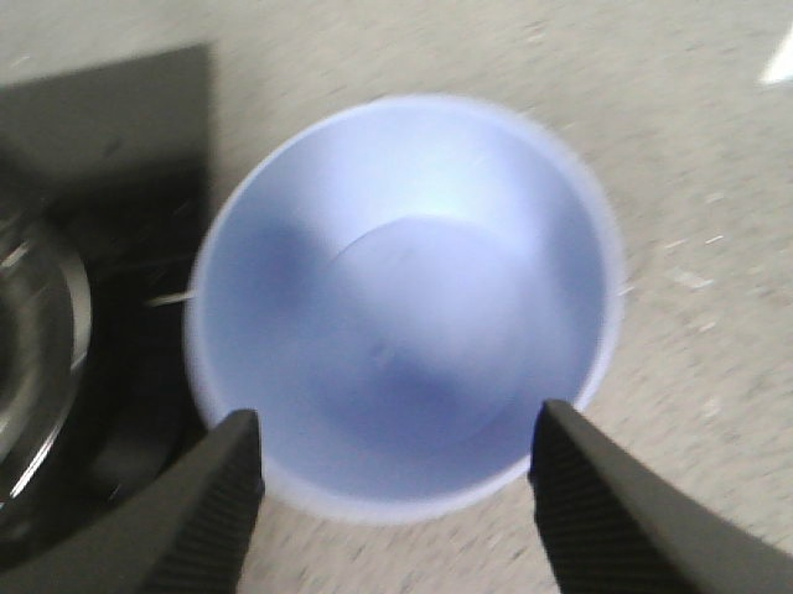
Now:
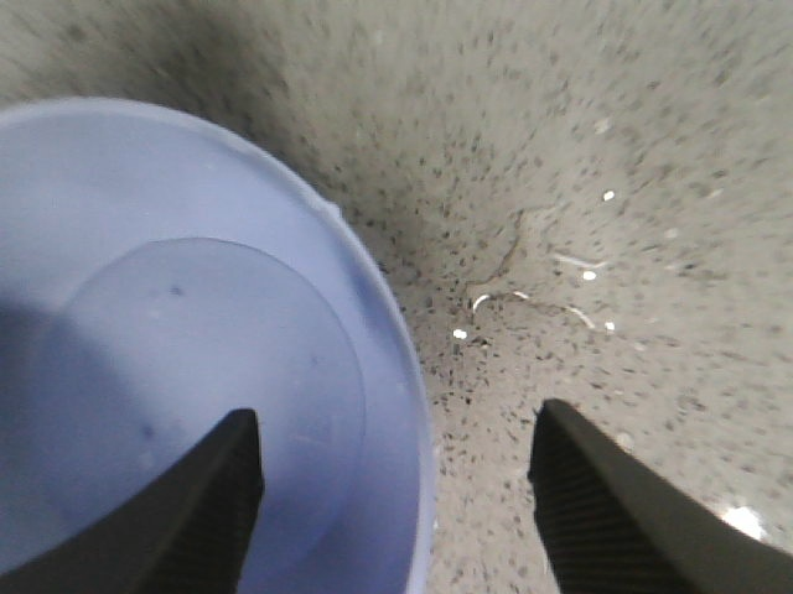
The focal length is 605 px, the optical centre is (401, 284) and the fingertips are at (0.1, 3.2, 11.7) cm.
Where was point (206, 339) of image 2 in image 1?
[425, 288]
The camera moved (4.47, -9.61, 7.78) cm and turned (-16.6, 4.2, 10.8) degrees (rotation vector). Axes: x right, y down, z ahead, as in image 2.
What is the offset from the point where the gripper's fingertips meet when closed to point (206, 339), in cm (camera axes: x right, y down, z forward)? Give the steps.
Same point in image 1: (425, 288)
Lens distortion: small
Corrected for the turn = (425, 288) rotated by (16.6, -4.2, -10.8) degrees = (364, 108)
Parallax in y = 108 - 339 = -231 px
Pixels from centre = 108 - 284 = -176 px
Depth = (focal length · move down - pixels from centre · move ahead) / parallax = (605 · (-9.61) - (-176) · 7.78) / (-231) = (-5814.05 - (-1369.28)) / (-231) = -4444.77 / (-231) = 19.2 cm
Right of the camera = (x - centre x) · depth / focal length = (206 - 401) · 19.2 / 605 = -6.2 cm
Down from the camera = (y - centre y) · depth / focal length = (339 - 284) · 19.2 / 605 = 1.7 cm
From the fingertips = (right, down, depth) - fingertips = (-6.2, 1.7, 19.2) - (0.1, 3.2, 11.7) = (-6.3, -1.5, 7.5) cm
If I closed now, would that point be between the fingertips? no
